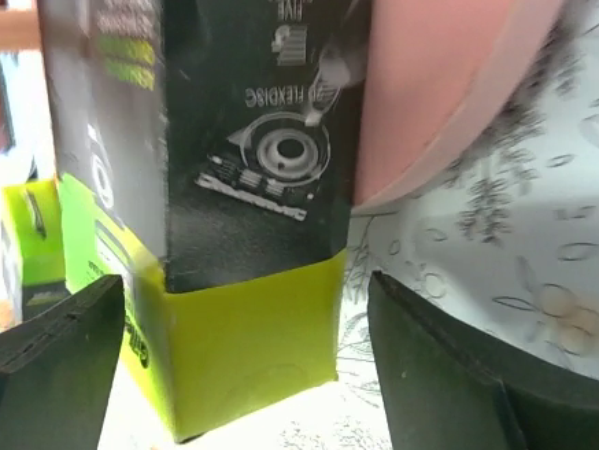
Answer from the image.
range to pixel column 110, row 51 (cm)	12.1
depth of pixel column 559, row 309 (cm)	13.7
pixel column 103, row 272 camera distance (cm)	16.1
